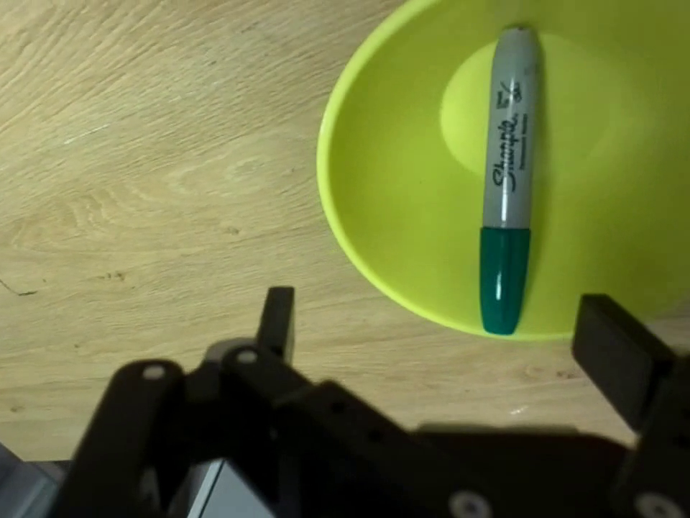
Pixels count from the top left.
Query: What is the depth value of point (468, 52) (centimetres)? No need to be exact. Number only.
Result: 25
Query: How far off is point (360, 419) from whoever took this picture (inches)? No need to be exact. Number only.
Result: 3
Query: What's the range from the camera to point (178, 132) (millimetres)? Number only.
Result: 323
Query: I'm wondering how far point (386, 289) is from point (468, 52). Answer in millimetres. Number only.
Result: 118
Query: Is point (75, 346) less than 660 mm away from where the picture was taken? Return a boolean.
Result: true
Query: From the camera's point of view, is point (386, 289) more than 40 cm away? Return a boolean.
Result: false
